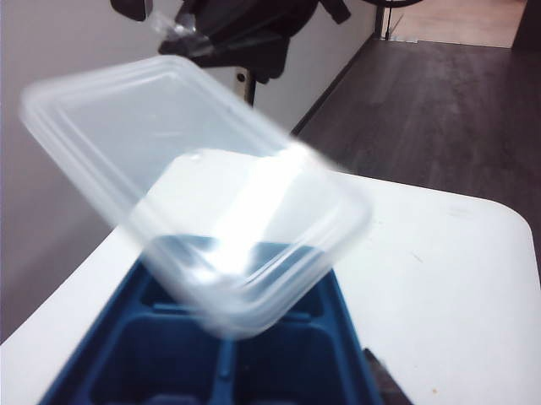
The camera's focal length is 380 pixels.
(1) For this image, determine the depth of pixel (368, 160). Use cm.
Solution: I'd estimate 165.1 centimetres.
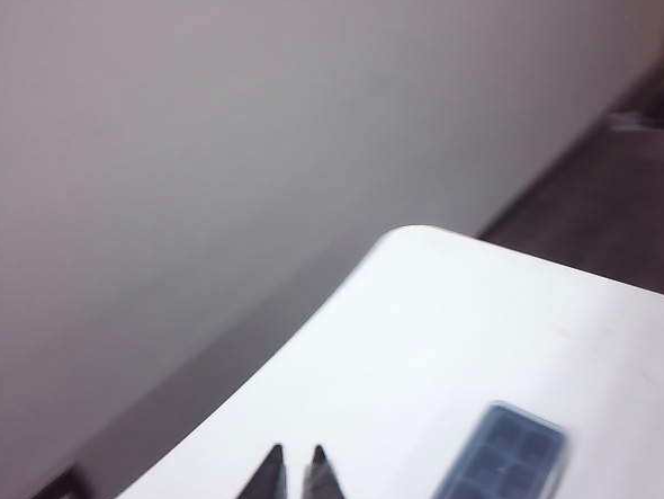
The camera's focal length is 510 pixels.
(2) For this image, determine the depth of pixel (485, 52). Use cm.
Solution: I'd estimate 122.7 centimetres.
